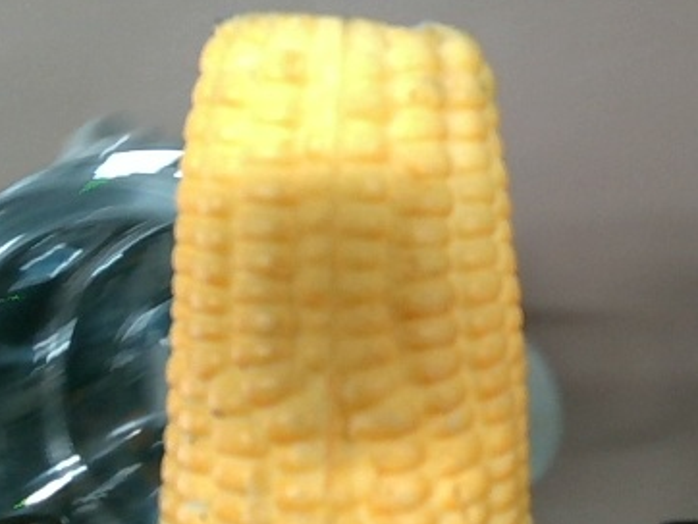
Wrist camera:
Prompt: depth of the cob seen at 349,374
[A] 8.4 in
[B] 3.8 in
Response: B

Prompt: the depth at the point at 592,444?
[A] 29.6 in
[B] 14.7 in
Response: B

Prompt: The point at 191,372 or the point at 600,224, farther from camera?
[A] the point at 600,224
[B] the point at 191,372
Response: A

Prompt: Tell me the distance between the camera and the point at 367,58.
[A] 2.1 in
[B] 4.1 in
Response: B

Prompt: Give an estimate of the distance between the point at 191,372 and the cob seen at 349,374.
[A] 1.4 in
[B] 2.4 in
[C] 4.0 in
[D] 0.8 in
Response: D

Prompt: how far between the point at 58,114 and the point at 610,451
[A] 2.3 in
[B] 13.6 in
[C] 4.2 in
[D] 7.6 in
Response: B

